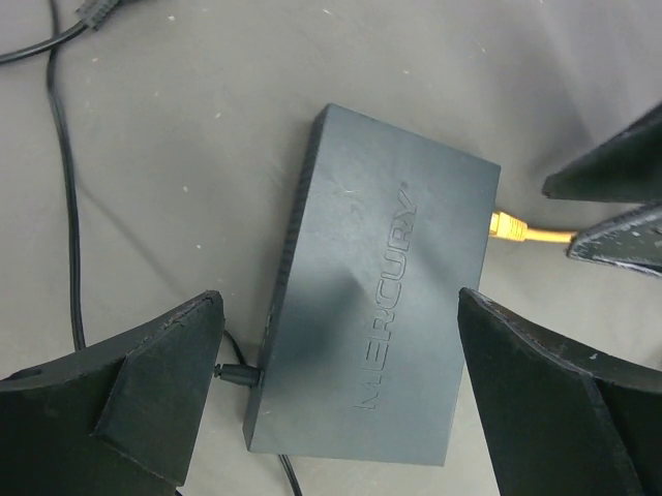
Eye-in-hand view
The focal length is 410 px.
Along the approach axis, how far is the yellow plug at (x=507, y=226) ahead of the jaws, in cm? Round it.

about 7 cm

Follow the gripper's pointing line: does it get within 4.3 cm of the yellow plug at (x=507, y=226)?

no

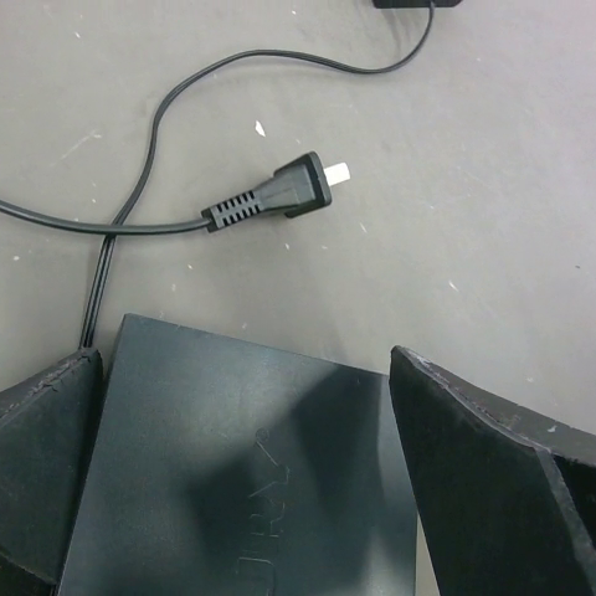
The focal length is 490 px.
Along the approach axis, how far is the plug at (x=296, y=191) ahead of the jaws, in cm? Round it.

about 5 cm

